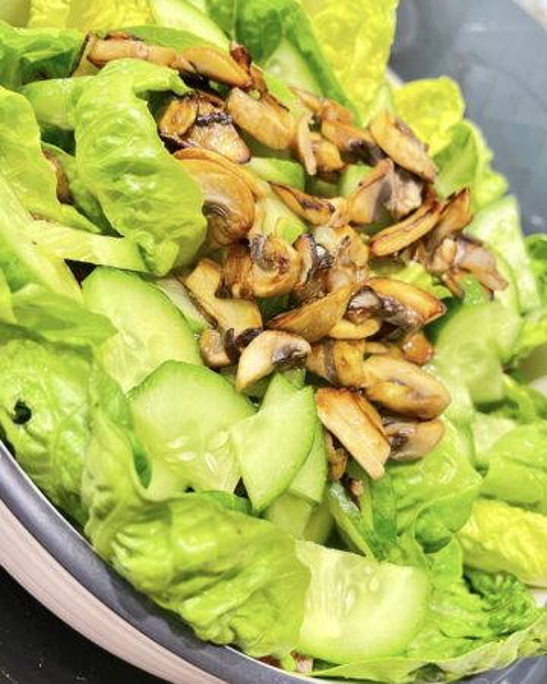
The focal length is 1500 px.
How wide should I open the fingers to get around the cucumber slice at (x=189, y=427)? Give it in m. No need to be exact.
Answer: About 0.04 m
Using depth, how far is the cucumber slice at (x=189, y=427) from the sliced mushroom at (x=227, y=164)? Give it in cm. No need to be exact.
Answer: About 9 cm
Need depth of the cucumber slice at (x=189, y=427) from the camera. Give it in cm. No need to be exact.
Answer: About 44 cm
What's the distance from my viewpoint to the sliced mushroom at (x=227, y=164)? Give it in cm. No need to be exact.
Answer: About 48 cm
